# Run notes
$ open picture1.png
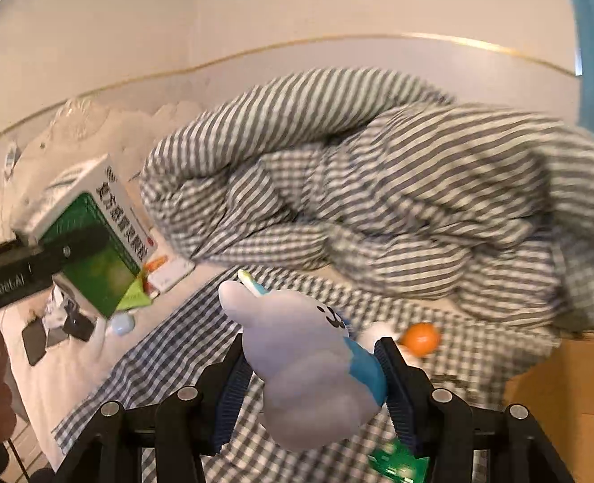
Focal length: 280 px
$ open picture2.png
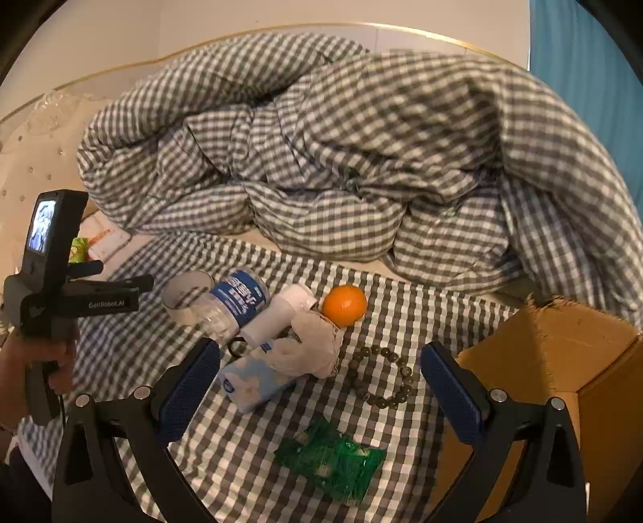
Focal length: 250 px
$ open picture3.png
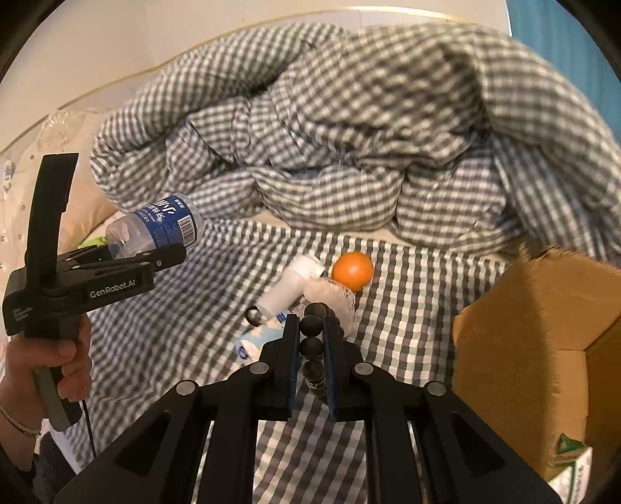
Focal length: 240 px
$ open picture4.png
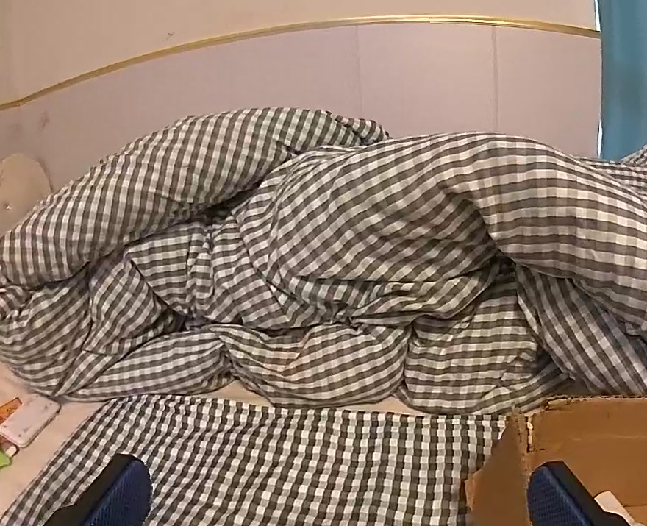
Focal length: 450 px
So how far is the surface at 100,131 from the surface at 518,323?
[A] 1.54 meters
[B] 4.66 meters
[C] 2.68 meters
A

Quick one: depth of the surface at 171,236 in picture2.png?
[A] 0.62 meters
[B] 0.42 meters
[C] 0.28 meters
B

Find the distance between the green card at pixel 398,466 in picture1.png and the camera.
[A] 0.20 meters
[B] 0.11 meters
A

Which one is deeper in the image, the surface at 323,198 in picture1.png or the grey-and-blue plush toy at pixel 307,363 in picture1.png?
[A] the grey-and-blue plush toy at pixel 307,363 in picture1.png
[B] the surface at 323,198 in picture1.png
B

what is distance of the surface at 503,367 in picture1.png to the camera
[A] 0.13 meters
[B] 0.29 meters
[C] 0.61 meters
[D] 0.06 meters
B

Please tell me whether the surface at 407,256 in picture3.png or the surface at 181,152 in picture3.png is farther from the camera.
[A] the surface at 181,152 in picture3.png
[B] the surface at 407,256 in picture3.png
A

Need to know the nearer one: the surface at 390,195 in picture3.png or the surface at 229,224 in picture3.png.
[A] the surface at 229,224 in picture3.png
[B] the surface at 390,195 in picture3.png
B

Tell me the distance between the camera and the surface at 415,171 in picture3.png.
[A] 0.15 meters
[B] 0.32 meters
B

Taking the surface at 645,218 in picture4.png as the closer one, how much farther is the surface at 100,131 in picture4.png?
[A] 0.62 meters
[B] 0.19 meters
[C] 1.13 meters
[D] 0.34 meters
C

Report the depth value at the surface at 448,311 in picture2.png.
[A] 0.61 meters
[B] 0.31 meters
B

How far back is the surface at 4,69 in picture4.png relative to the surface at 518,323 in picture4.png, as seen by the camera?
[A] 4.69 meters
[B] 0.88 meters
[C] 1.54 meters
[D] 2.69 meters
B

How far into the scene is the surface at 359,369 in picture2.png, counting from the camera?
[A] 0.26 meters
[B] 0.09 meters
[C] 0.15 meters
A

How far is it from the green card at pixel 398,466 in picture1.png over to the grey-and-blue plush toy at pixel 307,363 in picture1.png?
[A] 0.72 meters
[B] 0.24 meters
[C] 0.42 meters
B

